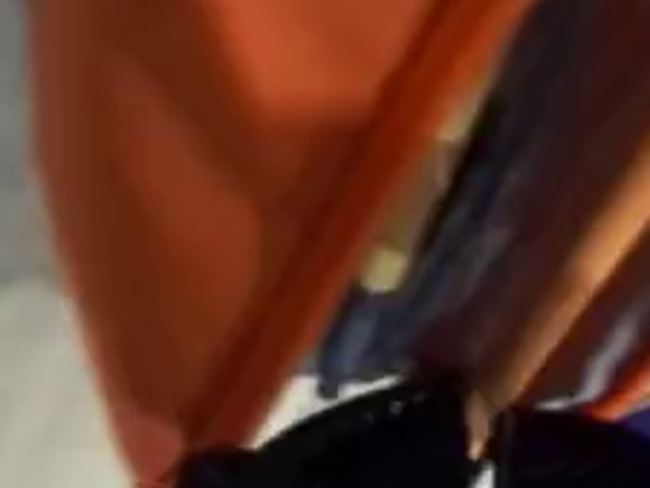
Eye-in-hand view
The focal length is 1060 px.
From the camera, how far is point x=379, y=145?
6.5in.
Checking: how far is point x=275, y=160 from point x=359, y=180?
0.5in.
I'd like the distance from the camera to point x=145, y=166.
7.0in.
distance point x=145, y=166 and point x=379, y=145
1.6in.
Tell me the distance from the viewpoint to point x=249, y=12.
6.3in.
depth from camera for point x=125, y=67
6.9in.
